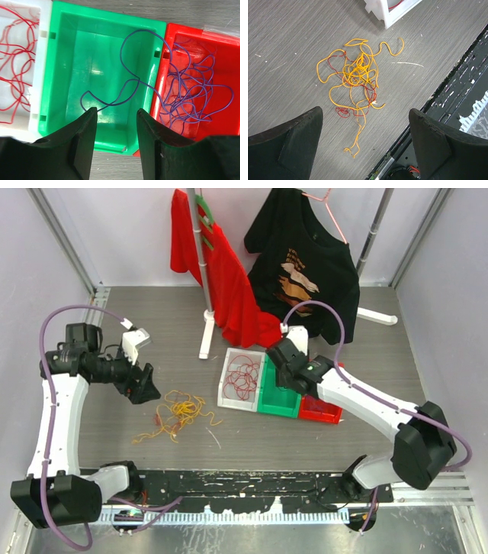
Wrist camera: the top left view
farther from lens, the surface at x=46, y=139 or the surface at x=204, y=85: surface at x=204, y=85
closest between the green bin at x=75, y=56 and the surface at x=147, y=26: surface at x=147, y=26
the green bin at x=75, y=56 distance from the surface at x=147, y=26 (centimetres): 12
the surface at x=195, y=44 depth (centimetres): 20
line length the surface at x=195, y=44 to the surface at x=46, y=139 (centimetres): 20
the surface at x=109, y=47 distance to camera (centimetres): 25
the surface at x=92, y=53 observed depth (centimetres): 25
